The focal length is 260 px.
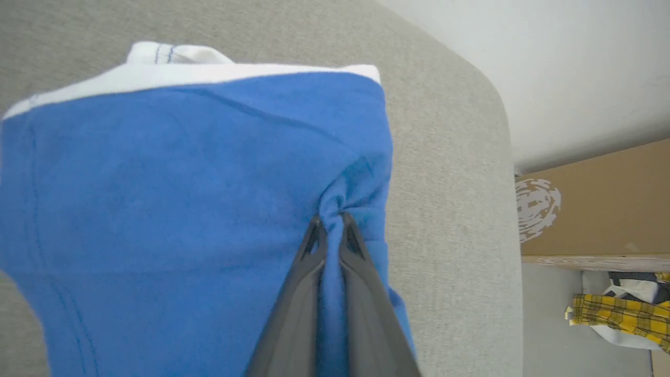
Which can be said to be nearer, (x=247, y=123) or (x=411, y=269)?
(x=247, y=123)

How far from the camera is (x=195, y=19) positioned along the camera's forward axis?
0.558 feet

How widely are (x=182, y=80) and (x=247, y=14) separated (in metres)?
0.089

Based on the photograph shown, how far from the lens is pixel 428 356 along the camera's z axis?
19.2 centimetres

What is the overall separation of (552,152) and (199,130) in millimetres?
885

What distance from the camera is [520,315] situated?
256 mm

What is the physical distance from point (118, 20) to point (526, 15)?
540 mm

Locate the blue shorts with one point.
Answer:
(173, 183)

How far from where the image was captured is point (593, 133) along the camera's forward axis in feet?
1.999

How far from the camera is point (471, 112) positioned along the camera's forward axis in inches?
12.32

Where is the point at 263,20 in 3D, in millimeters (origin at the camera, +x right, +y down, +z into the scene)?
(-54, -129, 197)

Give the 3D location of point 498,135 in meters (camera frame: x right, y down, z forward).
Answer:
(0.216, -0.067, 0.334)

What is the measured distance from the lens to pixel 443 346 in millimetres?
202

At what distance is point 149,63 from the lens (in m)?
0.143

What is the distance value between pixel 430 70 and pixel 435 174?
127mm

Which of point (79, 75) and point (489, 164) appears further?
point (489, 164)

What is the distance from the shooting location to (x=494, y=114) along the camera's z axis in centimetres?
34.3

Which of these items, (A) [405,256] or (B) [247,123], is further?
(A) [405,256]
